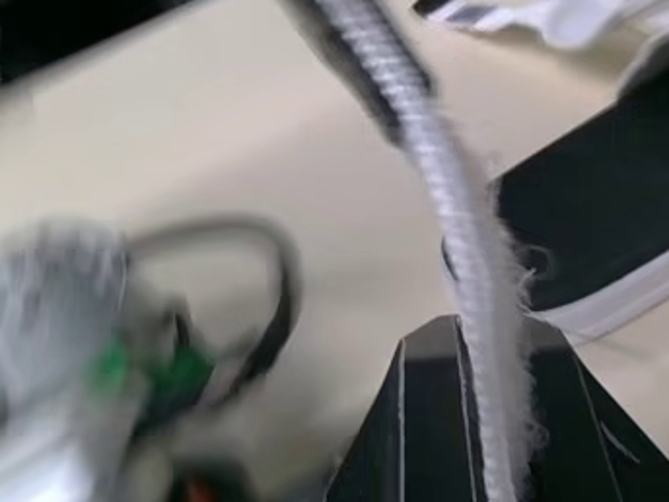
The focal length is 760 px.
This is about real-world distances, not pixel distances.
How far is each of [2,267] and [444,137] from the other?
19.5cm

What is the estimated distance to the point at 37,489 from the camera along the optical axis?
0.130m

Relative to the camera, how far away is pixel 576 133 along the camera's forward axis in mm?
289

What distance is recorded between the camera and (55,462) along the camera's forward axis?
0.431 feet

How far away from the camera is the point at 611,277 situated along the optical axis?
238 millimetres

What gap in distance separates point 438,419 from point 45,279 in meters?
0.178

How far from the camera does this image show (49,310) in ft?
0.711

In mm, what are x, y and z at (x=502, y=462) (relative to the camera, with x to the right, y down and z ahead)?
(14, 18, 63)

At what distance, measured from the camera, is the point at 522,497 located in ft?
0.201

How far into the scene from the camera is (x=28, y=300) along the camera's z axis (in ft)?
0.723

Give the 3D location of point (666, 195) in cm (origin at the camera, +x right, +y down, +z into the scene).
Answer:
(11.4, -1.9, 25.0)

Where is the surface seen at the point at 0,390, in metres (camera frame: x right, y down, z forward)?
(-0.089, 0.038, 0.212)

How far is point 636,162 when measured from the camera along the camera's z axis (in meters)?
0.265

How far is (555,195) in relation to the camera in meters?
0.271
